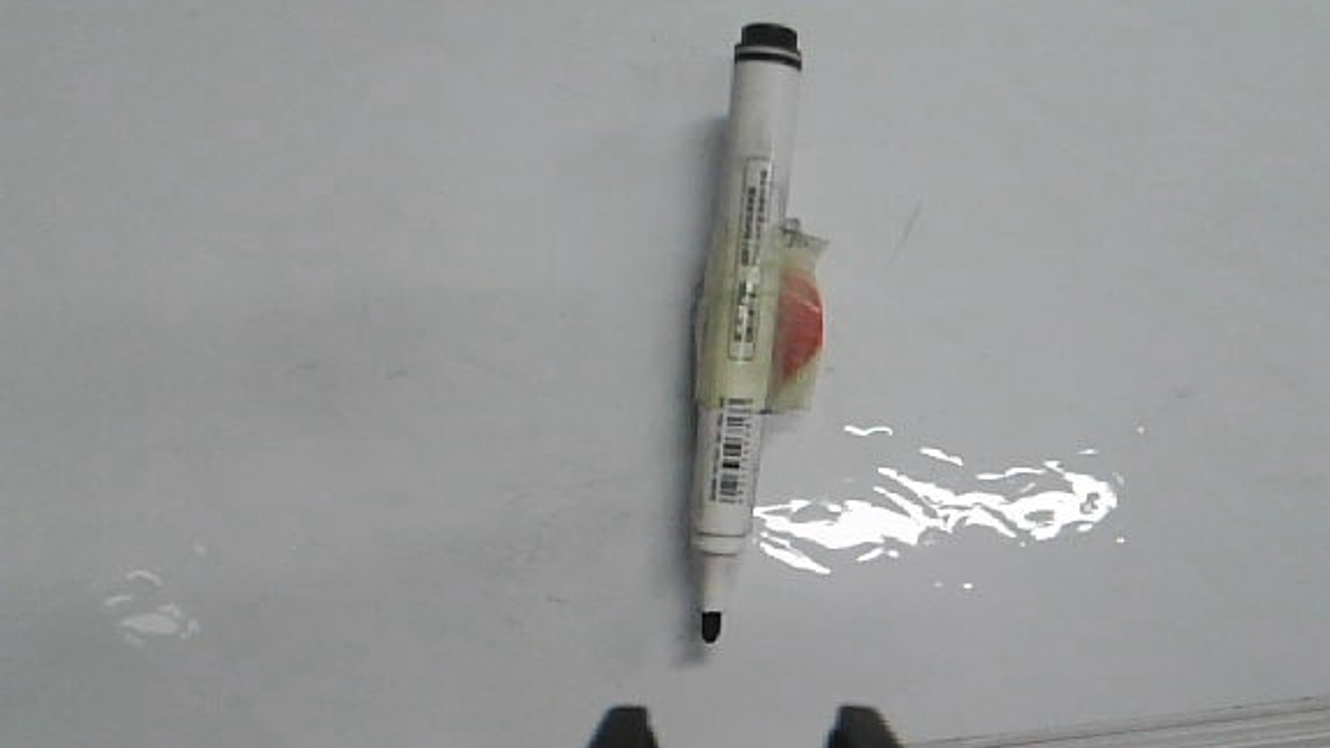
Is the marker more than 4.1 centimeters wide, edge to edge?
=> No.
